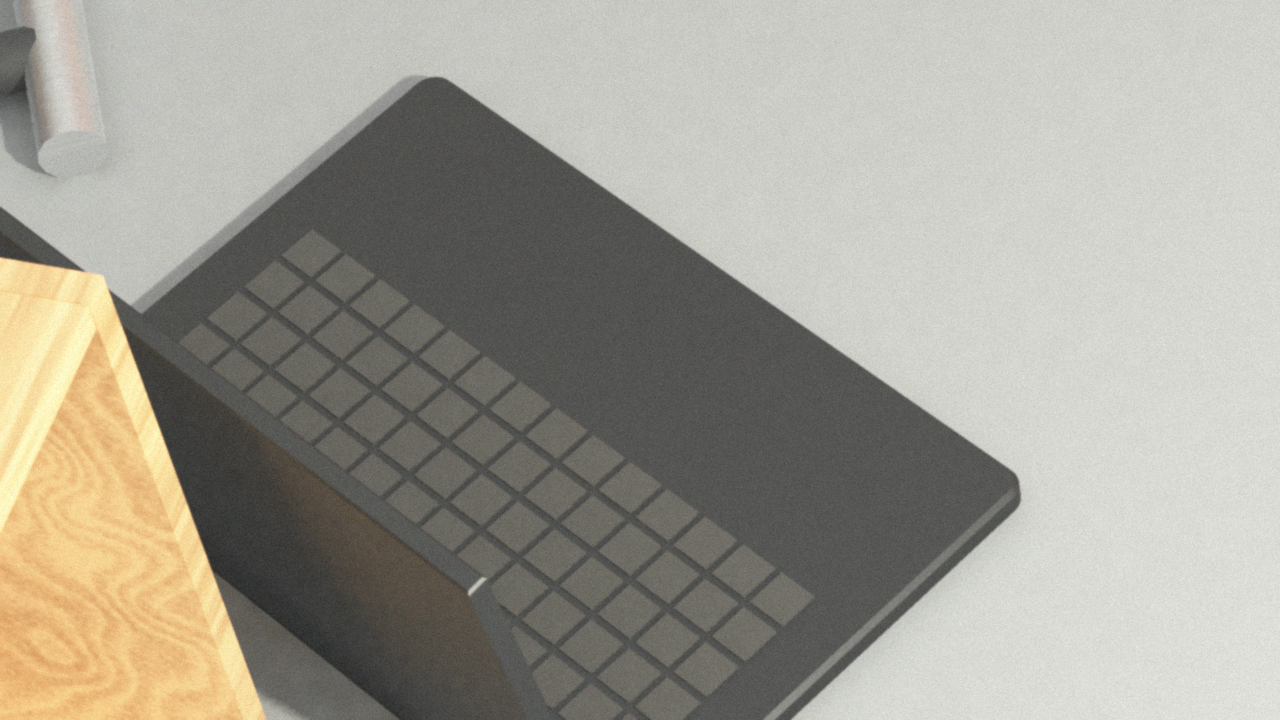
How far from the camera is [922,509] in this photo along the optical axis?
1748mm

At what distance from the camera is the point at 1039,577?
68.42 inches

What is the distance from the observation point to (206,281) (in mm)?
1860

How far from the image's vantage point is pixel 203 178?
1.907 meters

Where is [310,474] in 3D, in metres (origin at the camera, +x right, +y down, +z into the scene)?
(-0.103, 0.036, 1.561)

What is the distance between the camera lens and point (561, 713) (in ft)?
5.631

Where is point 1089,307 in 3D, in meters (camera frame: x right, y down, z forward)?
(0.163, -0.019, 1.807)

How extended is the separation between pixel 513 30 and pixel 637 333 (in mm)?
172

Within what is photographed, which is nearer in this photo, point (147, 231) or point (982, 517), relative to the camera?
point (982, 517)

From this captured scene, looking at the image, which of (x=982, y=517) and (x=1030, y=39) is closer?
(x=982, y=517)

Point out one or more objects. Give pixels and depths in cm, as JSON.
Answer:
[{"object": "laptop", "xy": [536, 442], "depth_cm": 179.0}]

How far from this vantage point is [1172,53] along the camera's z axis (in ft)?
6.152

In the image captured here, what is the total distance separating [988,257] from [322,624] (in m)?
0.293

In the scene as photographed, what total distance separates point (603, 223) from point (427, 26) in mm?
138

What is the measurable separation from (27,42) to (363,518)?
44.2 centimetres

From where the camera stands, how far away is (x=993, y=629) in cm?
172.7

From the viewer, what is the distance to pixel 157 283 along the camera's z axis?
1878 mm
